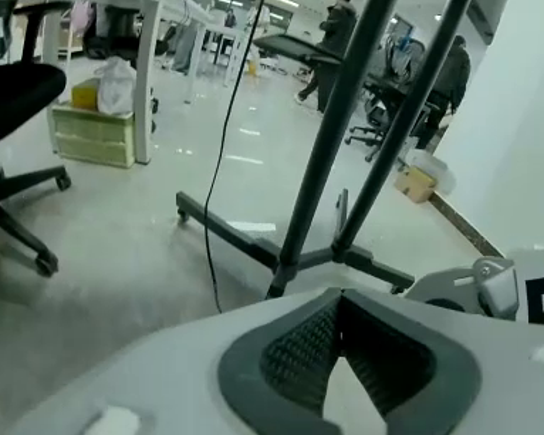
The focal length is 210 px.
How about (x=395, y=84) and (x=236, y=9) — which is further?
(x=236, y=9)

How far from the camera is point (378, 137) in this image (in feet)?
6.013

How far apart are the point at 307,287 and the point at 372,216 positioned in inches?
24.89

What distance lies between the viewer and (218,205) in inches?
34.92

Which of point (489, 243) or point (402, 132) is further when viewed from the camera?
point (489, 243)

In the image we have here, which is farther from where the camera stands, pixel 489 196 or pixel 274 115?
pixel 274 115

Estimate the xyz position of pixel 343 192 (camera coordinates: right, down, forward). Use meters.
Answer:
(0.336, -0.117, 0.979)

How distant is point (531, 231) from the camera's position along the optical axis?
0.645 metres

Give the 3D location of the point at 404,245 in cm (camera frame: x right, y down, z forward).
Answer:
(63.5, 15.6, 91.8)

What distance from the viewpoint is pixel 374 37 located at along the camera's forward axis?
0.239 meters

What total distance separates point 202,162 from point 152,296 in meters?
0.722

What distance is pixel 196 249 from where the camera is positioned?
705mm

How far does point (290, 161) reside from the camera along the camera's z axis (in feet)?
4.385

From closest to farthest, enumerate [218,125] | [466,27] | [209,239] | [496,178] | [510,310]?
[510,310], [209,239], [496,178], [218,125], [466,27]

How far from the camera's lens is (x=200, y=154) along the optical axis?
115.5 cm

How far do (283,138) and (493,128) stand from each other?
5.110ft

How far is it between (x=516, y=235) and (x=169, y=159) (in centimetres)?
197.6

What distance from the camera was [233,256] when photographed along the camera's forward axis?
71.3cm

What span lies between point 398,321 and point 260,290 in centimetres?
60.2

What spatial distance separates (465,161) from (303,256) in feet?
4.622

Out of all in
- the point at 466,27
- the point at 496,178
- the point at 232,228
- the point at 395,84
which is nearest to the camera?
the point at 395,84

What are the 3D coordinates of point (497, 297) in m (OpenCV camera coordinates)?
(0.125, 0.054, 0.078)

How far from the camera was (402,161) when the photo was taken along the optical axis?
5.917 feet
